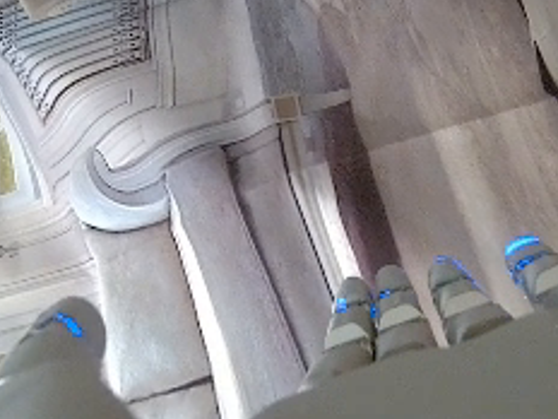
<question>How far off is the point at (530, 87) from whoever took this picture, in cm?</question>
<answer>44.1</answer>
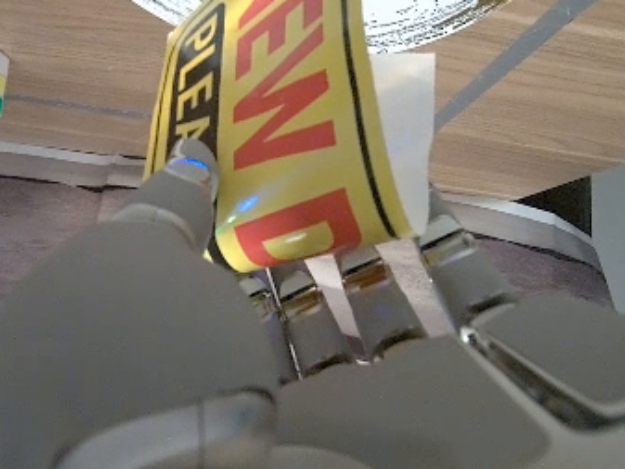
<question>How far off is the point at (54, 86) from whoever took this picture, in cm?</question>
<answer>41.9</answer>
